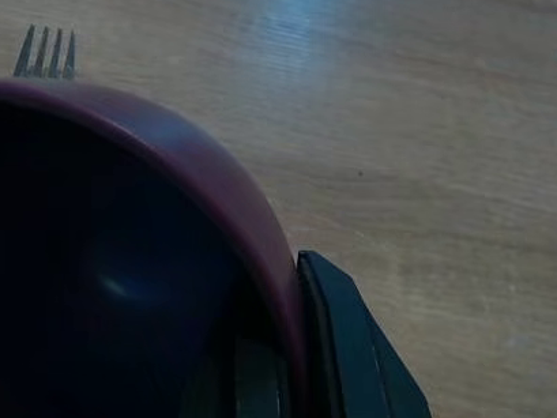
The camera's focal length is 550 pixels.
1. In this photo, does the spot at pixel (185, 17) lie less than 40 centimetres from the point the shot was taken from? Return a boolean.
True
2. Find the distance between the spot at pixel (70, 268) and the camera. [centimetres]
Around 13.1 centimetres.
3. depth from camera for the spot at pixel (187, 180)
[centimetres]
The depth is 6.9 centimetres.
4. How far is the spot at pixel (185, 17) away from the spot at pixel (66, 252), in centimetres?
The distance is about 15.4 centimetres.
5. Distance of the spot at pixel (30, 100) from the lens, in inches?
The camera is 2.7 inches from the spot at pixel (30, 100).
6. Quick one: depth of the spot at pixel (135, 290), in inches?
5.2 inches or so.
